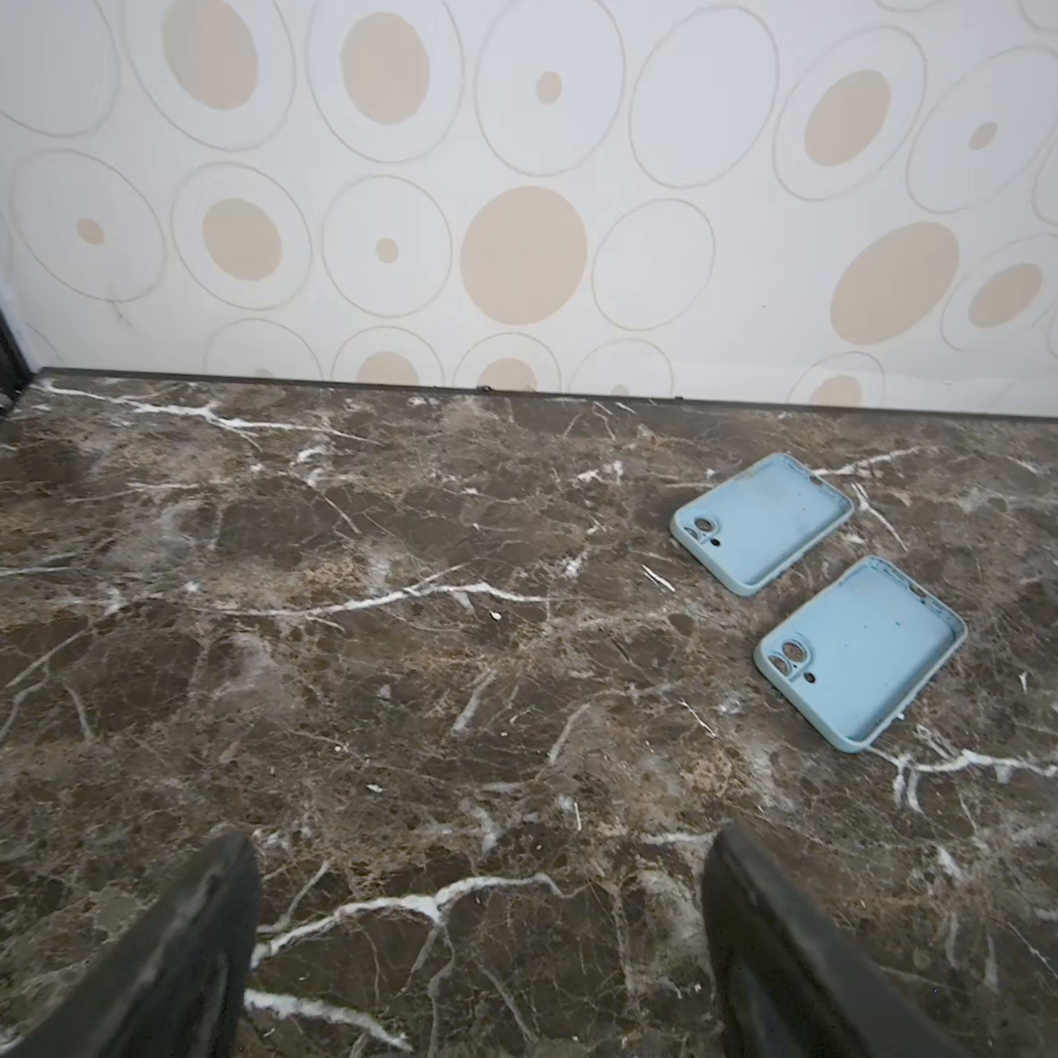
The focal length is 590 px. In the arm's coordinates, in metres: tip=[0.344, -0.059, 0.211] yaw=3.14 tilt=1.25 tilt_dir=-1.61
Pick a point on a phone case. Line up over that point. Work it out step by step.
Phone case: at (857, 651)
Where the gripper would land: (416, 1043)
Error right in the picture: about 0.270 m
Error up in the picture: about 0.182 m
Picture right, in the arm's axes = (cos(yaw), sin(yaw)) = (cos(3.14), sin(3.14)) = (-1.000, 0.002)
Picture up, in the arm's axes = (-sin(yaw), cos(yaw)) = (-0.002, -1.000)
Move = error right * picture right + error up * picture up = 0.270 * (-1.000, 0.002) + 0.182 * (-0.002, -1.000) = (-0.270, -0.181) m
Target = tip + move = (0.344, -0.059) + (-0.270, -0.181) = (0.074, -0.240) m
Distance to move = sqrt((-0.270)^2 + (-0.181)^2) = 0.325 m
Lined up to begin with (within 0.02 m)? 0.325 >= 0.02, so no
